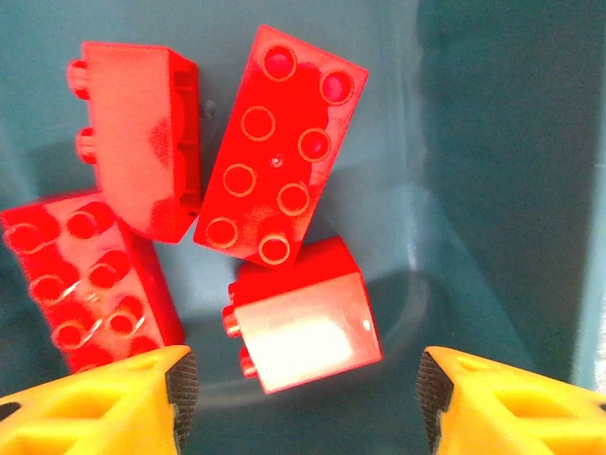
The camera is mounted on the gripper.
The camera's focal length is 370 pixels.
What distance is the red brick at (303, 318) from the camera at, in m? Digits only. 0.108
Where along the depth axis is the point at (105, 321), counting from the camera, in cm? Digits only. 11.5
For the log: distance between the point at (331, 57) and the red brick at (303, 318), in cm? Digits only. 7.2
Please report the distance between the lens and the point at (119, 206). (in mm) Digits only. 93
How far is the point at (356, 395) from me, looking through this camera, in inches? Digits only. 5.5
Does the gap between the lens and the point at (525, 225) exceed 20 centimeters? no
